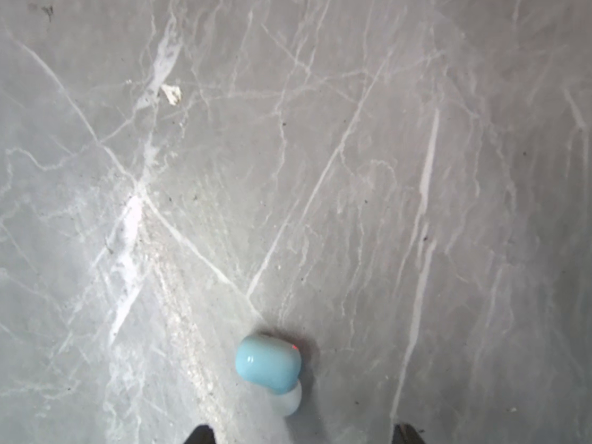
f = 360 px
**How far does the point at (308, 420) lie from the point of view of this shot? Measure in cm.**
12.2 centimeters

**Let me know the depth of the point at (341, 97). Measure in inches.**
4.8 inches

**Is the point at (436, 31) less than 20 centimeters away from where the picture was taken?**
yes

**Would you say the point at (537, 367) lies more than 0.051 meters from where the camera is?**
yes

